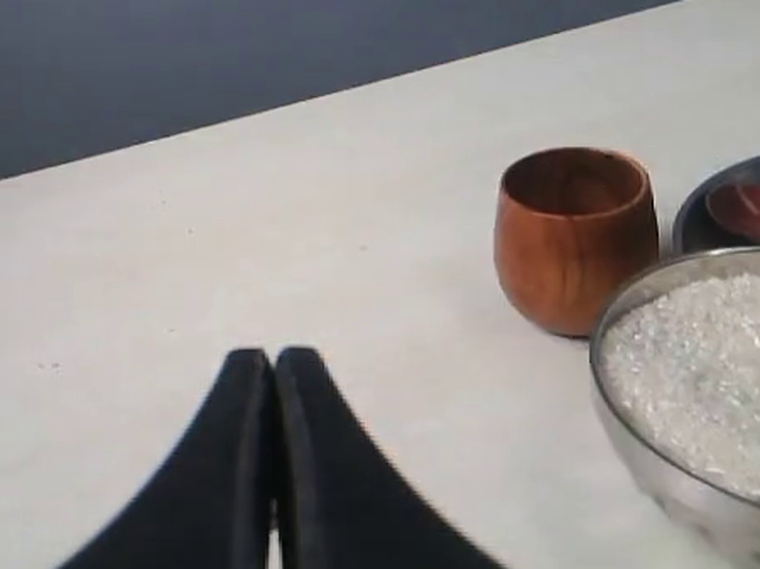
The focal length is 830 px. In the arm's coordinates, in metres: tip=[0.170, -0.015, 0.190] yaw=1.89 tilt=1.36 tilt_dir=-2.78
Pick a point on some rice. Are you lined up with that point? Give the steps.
Rice: at (722, 379)
Going straight down, the gripper lands: below the image
Offset right in the image ≈ 0.144 m
Offset up in the image ≈ 0.140 m
Image right, in the arm's axes = (cos(yaw), sin(yaw)) = (cos(1.89), sin(1.89)) = (-0.314, 0.949)
Image up, in the arm's axes = (-sin(yaw), cos(yaw)) = (-0.949, -0.314)
Move = offset right * image right + offset up * image up = 0.144 * (-0.314, 0.949) + 0.140 * (-0.949, -0.314) = (-0.178, 0.093) m
Target = tip + move = (0.170, -0.015) + (-0.178, 0.093) = (-0.008, 0.078) m
Distance to move = sqrt((-0.178)^2 + 0.093^2) = 0.201 m
Lined up (within 0.02 m)? 0.201 >= 0.02, so no
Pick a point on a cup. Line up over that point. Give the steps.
Cup: at (573, 235)
Going straight down, the gripper lands: below the image
Offset right in the image ≈ 0.115 m
Offset up in the image ≈ 0.219 m
Image right, in the arm's axes = (cos(yaw), sin(yaw)) = (cos(1.89), sin(1.89)) = (-0.314, 0.949)
Image up, in the arm's axes = (-sin(yaw), cos(yaw)) = (-0.949, -0.314)
Move = offset right * image right + offset up * image up = 0.115 * (-0.314, 0.949) + 0.219 * (-0.949, -0.314) = (-0.244, 0.040) m
Target = tip + move = (0.170, -0.015) + (-0.244, 0.040) = (-0.074, 0.025) m
Distance to move = sqrt((-0.244)^2 + 0.040^2) = 0.247 m
Lined up to begin with (within 0.02 m)? 0.247 >= 0.02, so no
